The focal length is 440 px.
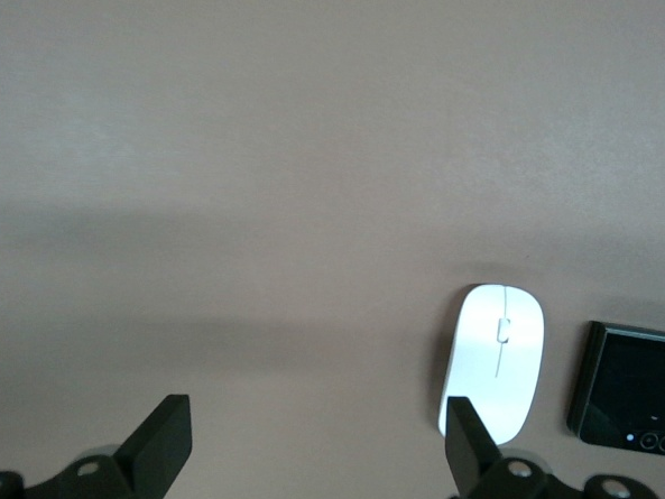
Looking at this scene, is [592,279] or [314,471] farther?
[314,471]

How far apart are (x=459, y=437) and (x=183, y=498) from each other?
0.262 m

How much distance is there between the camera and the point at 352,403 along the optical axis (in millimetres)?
300

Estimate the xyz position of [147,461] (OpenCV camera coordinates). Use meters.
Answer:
(-0.051, 0.058, 0.119)

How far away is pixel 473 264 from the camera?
0.286 meters

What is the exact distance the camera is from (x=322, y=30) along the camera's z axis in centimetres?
26.9

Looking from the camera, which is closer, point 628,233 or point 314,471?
point 628,233

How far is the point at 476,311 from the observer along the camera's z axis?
0.274 metres

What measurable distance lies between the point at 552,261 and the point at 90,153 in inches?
12.21

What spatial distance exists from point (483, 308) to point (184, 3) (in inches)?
10.46

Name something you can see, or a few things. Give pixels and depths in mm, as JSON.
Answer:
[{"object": "mouse", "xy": [495, 358], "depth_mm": 272}]

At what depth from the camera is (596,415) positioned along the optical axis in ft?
0.936

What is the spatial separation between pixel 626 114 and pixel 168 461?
0.314 m

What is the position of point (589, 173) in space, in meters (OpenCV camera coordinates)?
(0.167, -0.050, 0.277)

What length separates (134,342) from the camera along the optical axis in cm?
29.8

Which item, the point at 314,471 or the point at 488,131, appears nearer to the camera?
the point at 488,131

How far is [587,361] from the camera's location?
0.946 ft

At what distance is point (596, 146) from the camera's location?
274 mm
